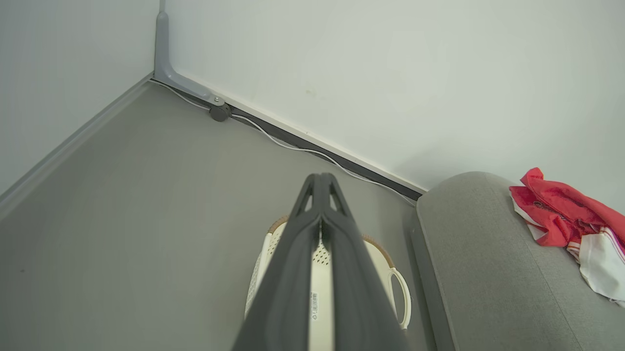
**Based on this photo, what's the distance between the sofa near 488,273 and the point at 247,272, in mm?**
They're about 459 millimetres apart.

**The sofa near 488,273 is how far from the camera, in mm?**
About 443 millimetres.

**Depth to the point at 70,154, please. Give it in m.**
Maybe 0.42 metres.

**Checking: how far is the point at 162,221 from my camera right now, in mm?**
Maybe 431 millimetres.

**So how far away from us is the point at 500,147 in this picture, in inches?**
Depth: 27 inches.

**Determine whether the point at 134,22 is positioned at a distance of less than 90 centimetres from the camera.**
yes

